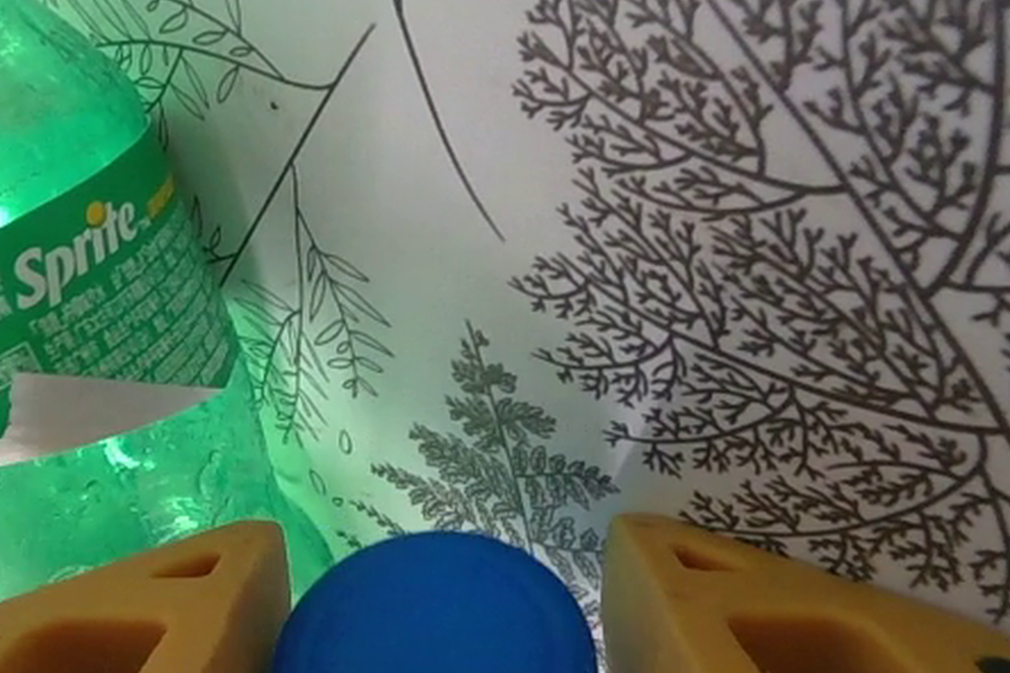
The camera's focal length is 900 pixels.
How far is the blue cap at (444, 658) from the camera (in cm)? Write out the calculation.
Real size ≈ 2.8 cm
Opposite edges: (276, 658), (594, 658)
Size in the image = 594 − 276 = 318 px
Distance from the camera = focal length × real size ÷ size in the image = 900 × 2.8 ÷ 318 = 7.9 cm
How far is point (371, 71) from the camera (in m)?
0.084
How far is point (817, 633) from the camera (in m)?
0.071
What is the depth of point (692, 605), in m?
0.071
